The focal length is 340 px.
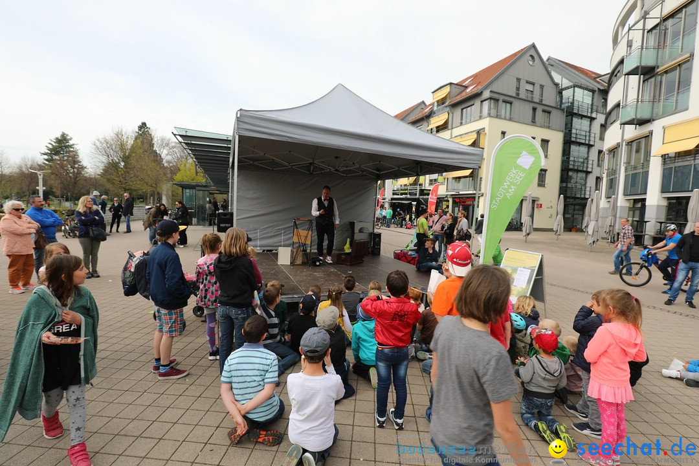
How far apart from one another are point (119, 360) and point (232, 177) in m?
7.77

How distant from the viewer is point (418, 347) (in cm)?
436

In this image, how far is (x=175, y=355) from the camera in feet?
13.4

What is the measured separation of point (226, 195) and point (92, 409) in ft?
94.8

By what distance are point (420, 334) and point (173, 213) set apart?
13.6 m

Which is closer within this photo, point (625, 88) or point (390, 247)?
point (390, 247)

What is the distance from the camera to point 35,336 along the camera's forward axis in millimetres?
2146

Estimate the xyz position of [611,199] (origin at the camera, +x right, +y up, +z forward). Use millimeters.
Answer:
(16756, 2169, 21422)

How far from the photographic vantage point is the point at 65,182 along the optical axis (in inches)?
1200

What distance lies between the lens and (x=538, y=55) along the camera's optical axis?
29.9 m

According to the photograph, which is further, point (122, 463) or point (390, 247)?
point (390, 247)

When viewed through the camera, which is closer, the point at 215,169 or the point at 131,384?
the point at 131,384

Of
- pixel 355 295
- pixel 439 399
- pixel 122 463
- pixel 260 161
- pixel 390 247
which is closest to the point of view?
pixel 439 399

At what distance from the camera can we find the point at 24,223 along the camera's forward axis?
602 cm

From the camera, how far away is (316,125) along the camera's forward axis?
4938 millimetres

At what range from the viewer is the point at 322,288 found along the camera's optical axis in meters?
5.70

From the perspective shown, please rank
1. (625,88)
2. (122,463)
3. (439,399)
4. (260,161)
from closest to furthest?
(439,399) < (122,463) < (260,161) < (625,88)

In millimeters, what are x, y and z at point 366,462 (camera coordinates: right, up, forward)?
(119, -1649, 2412)

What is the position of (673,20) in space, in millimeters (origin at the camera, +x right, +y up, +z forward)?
(16503, 10831, 17094)

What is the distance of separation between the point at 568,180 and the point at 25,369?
38.8 metres

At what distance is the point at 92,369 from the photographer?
2.43 meters

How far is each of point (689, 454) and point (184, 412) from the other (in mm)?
4118

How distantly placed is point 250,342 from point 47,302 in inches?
52.5
